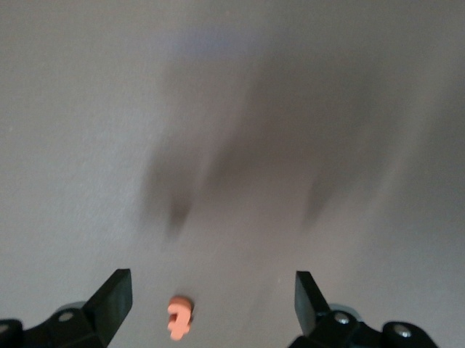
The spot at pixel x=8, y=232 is 0.0 centimetres above the tabletop.
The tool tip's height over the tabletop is 3.9 centimetres.
